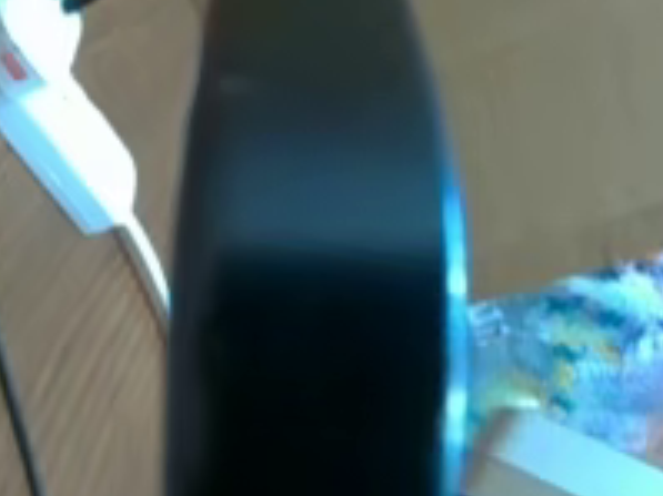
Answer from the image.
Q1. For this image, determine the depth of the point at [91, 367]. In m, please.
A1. 0.56 m

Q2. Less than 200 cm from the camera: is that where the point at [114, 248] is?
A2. yes

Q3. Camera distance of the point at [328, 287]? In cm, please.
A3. 5 cm

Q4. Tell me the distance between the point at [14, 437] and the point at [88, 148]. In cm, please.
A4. 17 cm

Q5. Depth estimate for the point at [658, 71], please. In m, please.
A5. 0.86 m

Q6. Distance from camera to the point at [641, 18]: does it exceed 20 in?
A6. yes

